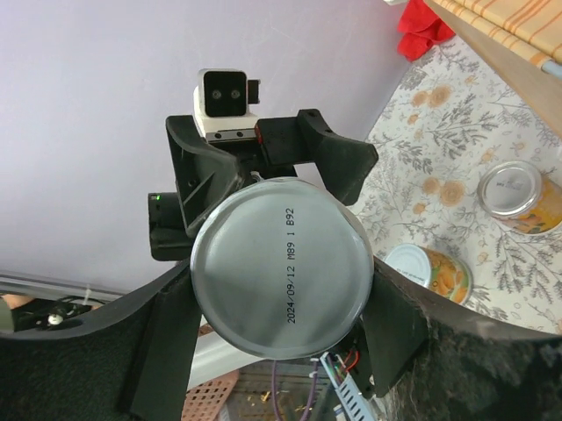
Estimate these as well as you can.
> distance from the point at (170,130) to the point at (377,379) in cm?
22.7 cm
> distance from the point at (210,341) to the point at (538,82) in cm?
45.6 cm
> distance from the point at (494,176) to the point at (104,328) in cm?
41.5 cm
